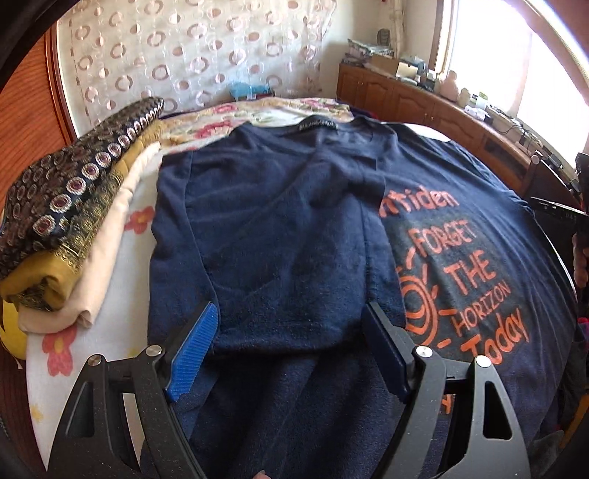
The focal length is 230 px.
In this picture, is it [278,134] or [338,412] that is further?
[278,134]

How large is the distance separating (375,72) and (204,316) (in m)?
1.917

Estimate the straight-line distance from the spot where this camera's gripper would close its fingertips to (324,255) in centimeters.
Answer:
3.9

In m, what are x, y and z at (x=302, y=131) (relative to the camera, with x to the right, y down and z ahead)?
(0.019, -0.145, 0.256)

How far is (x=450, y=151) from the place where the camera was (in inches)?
10.78

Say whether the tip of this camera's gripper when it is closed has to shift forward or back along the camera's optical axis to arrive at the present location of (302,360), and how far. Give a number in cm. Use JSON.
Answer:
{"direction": "back", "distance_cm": 3.4}

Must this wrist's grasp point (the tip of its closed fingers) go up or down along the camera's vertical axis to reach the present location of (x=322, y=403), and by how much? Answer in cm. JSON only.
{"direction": "down", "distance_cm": 3.7}

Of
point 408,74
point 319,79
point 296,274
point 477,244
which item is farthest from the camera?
point 319,79

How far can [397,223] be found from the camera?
16.5cm

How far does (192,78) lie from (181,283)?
6.113 feet

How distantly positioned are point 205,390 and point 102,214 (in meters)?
0.142

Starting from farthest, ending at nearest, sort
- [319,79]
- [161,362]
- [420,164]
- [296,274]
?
[319,79] → [420,164] → [296,274] → [161,362]

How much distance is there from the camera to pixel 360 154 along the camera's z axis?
217mm

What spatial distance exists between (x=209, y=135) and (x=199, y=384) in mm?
911

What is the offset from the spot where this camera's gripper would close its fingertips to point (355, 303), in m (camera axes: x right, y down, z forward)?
(0.037, -0.005, -0.014)

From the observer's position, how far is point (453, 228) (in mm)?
167

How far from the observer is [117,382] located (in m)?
0.053

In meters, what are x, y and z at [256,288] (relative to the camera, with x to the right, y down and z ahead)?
(-0.017, 0.022, 0.123)

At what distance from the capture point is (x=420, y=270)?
0.447 feet

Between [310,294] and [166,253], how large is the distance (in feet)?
0.312

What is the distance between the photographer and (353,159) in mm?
209

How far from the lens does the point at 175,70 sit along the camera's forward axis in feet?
3.782

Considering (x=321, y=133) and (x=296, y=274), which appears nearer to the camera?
(x=296, y=274)

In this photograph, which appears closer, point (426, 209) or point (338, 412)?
point (338, 412)

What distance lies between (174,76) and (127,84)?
1.275 ft

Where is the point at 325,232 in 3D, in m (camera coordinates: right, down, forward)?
(0.026, -0.010, 0.149)

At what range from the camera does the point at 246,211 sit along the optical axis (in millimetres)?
168
